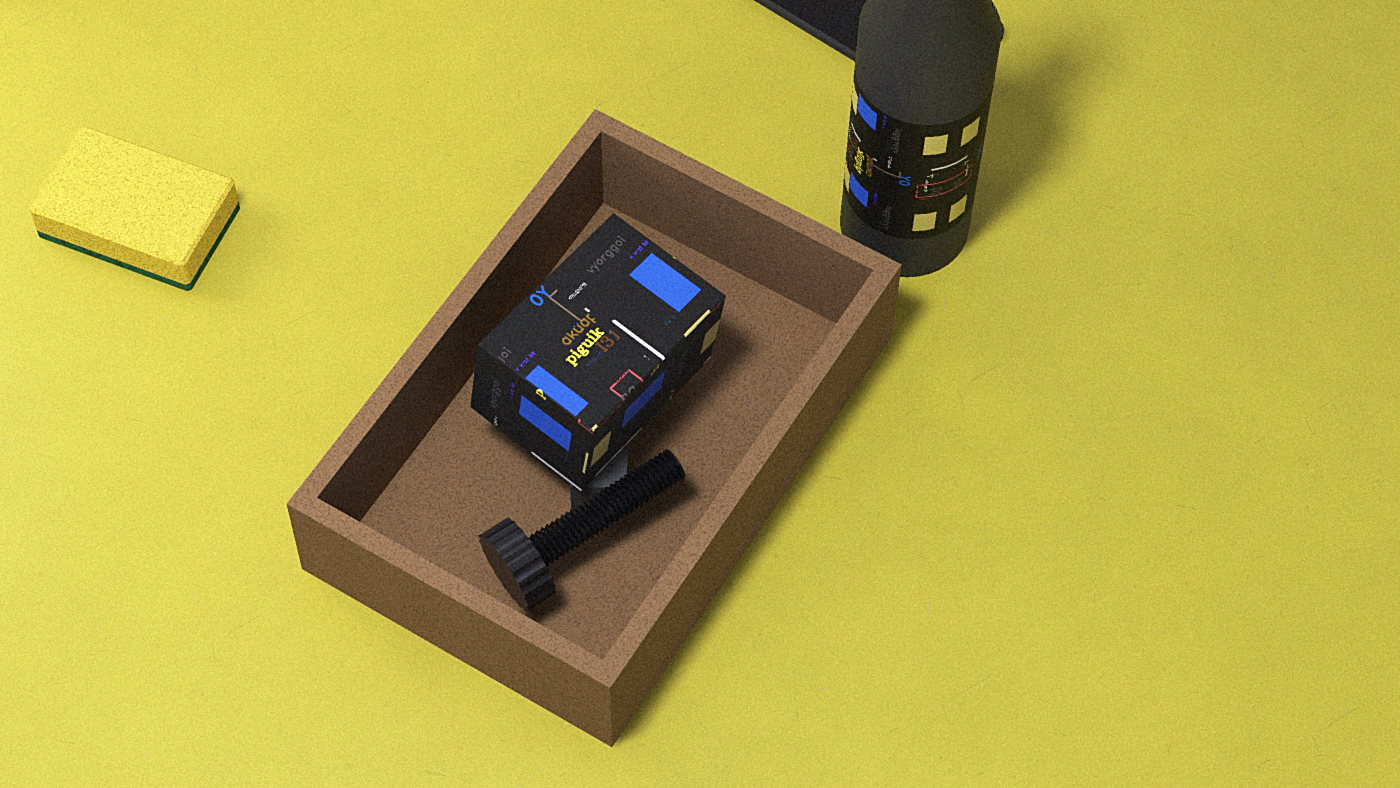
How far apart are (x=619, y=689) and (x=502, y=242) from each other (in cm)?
27.1

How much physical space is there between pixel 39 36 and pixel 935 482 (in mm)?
615

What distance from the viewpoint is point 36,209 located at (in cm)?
163.5

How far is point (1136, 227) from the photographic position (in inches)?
65.88

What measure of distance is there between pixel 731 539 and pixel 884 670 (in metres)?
0.11

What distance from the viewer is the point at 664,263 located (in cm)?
153.8

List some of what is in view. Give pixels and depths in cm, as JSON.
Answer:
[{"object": "sponge", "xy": [135, 208], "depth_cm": 163.6}, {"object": "box", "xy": [596, 351], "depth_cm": 150.5}]

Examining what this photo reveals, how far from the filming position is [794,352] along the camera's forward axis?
1.62 m

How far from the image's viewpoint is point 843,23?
1.74 meters

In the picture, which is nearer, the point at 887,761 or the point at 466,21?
the point at 887,761

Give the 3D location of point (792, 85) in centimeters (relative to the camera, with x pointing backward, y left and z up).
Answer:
(-172.3, -5.6, 18.7)

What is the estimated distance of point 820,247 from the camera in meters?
1.58

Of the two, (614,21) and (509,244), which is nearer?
(509,244)

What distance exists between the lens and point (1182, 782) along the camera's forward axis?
58.88 inches

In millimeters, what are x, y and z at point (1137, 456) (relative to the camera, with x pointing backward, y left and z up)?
(-1595, -245, -35)

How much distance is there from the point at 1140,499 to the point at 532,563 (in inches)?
13.56

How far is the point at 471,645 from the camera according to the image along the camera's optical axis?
1.50 meters

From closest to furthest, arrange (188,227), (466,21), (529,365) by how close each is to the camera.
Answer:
1. (529,365)
2. (188,227)
3. (466,21)
